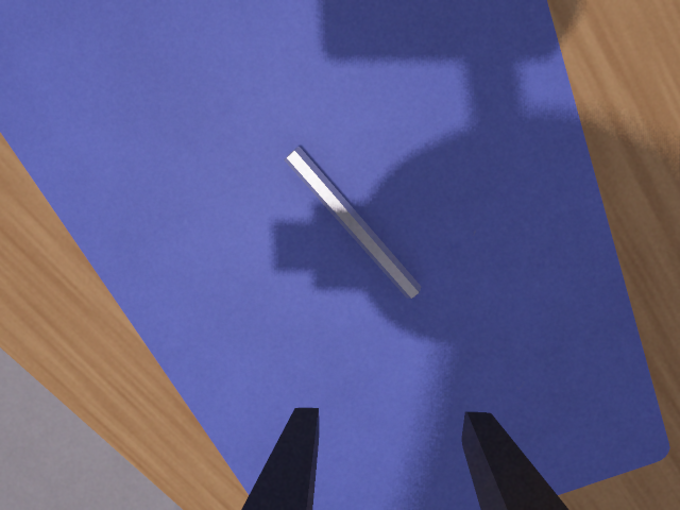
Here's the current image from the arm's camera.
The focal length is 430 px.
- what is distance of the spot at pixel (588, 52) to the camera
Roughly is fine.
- 0.17m
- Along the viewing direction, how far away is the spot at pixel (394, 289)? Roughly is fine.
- 0.20m
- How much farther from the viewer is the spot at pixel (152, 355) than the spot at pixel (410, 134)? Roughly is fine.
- 0.03m
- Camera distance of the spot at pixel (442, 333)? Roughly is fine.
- 0.21m
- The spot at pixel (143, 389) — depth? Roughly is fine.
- 0.22m
